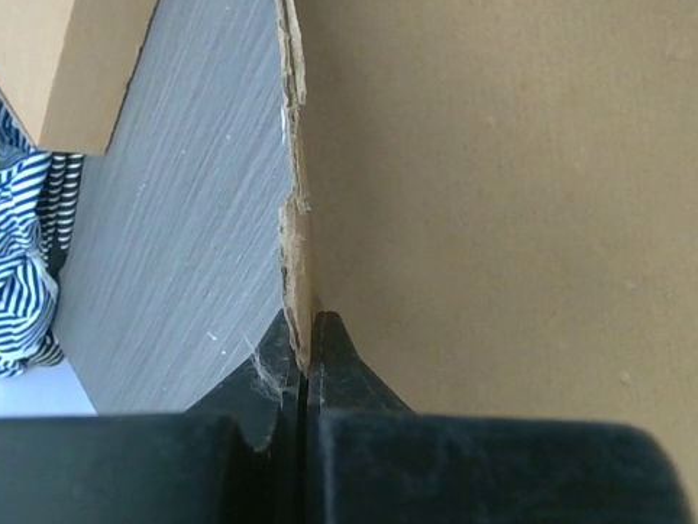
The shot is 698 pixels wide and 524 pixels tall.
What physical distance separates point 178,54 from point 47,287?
323 millimetres

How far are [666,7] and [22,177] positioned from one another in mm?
509

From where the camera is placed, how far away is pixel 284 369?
0.100 meters

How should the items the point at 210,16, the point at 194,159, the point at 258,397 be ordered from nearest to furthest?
the point at 258,397
the point at 210,16
the point at 194,159

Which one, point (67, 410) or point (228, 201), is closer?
point (228, 201)

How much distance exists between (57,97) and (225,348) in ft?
0.801

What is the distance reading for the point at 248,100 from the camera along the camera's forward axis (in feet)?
1.265

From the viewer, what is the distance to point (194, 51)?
0.411 m

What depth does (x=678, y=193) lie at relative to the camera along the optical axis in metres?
0.214

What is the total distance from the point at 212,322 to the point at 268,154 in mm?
151

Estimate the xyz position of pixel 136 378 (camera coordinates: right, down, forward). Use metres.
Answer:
(-0.208, 0.114, 0.545)

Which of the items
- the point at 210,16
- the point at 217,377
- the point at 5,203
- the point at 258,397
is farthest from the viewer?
the point at 5,203

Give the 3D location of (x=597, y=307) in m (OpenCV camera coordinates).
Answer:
(0.086, 0.016, 0.204)

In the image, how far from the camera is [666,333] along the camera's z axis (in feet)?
0.693

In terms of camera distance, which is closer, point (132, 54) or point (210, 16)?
point (210, 16)

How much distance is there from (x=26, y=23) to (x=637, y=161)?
18.08 inches

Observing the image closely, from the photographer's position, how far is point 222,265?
0.433 m

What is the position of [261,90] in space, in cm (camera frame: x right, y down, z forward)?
(-5.9, -11.5, 37.7)

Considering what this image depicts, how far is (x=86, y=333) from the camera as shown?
59.5cm

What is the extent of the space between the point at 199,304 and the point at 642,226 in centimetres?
34.1

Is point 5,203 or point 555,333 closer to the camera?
point 555,333

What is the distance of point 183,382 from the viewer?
19.48 inches

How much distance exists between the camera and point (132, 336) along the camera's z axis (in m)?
0.535
